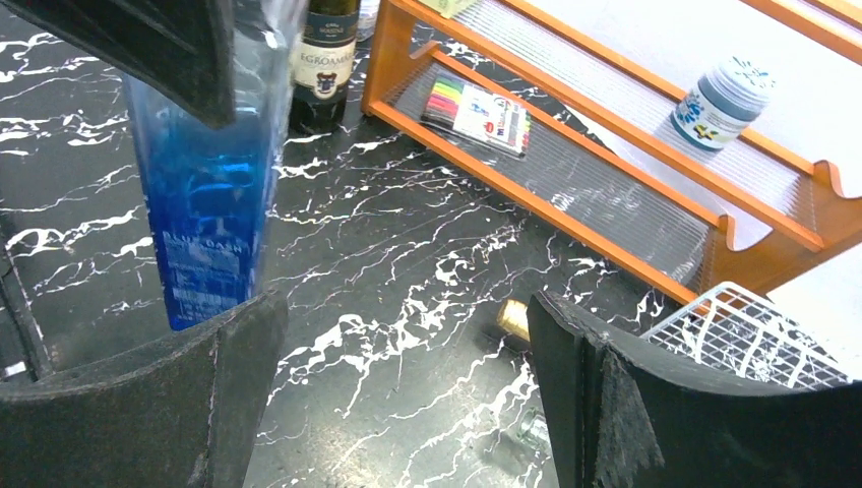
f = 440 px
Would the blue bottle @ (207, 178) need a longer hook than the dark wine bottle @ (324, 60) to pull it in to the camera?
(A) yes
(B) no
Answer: (B) no
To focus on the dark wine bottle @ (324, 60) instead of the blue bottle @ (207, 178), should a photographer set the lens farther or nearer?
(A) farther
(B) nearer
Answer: (A) farther
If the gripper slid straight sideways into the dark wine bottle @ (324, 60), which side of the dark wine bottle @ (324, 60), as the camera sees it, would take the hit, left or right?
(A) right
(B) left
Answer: (A) right
